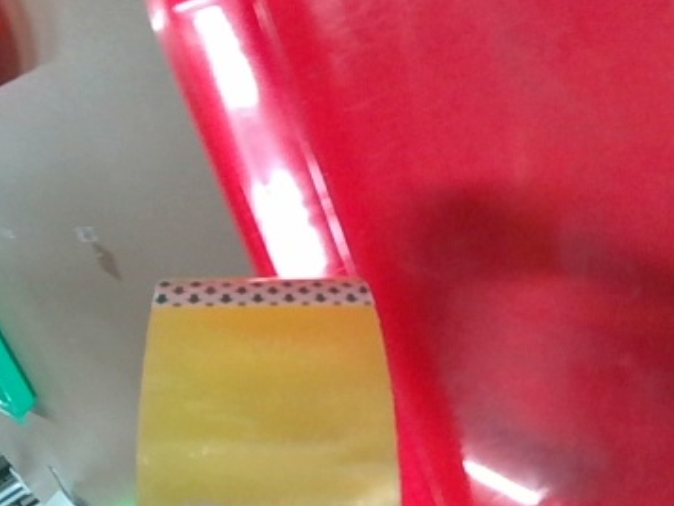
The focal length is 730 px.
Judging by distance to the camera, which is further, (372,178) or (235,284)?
(372,178)

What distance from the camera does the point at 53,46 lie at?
40.2 centimetres

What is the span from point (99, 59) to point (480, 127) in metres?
0.23

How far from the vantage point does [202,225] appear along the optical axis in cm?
37.0

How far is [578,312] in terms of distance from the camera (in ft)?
0.70

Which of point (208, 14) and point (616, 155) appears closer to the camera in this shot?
point (616, 155)

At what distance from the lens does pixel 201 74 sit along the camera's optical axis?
0.26m

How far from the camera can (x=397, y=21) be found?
0.21m

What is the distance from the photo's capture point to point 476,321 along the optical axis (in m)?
0.25

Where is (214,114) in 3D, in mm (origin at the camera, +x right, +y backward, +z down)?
(-43, -260, -48)

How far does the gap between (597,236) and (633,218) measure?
0.042ft

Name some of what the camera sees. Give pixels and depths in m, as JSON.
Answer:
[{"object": "tape", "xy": [267, 471], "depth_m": 0.132}, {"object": "tray", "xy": [631, 221], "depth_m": 0.187}]

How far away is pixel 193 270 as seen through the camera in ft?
1.32

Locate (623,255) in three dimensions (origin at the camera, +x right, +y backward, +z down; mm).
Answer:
(76, -194, 1)

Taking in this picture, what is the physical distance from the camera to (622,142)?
0.18m

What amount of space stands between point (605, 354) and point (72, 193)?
15.11 inches

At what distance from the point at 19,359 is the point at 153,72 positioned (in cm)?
73.4

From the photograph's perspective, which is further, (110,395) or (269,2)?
(110,395)
